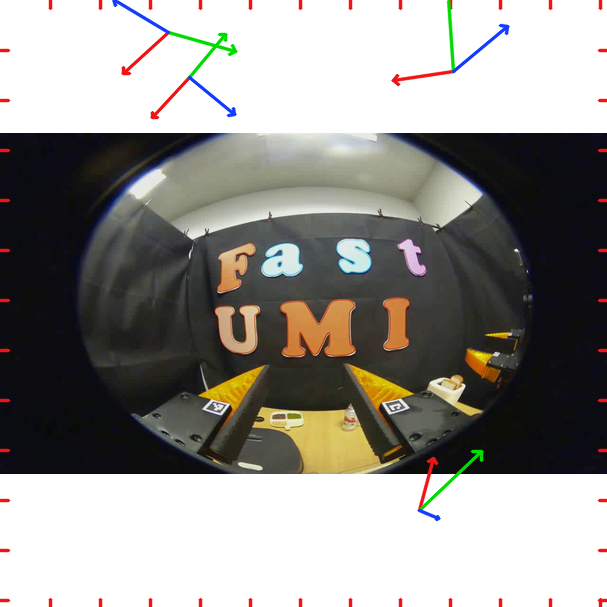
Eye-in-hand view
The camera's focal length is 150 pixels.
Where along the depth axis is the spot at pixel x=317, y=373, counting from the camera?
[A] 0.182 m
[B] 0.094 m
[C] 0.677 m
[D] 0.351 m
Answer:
C
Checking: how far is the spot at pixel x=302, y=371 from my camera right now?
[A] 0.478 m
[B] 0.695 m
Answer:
B
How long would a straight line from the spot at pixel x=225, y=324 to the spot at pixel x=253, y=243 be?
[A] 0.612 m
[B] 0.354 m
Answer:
A
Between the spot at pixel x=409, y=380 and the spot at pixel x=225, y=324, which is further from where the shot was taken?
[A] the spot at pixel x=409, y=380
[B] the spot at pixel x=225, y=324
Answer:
B
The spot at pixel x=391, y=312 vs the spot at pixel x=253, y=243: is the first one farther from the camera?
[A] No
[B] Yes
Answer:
A
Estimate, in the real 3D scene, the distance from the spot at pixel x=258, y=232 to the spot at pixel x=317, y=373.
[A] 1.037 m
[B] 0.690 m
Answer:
A
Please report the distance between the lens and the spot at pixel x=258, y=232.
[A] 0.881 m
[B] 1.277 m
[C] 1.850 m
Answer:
A
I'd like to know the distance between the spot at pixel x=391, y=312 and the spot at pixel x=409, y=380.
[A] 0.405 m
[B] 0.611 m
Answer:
A
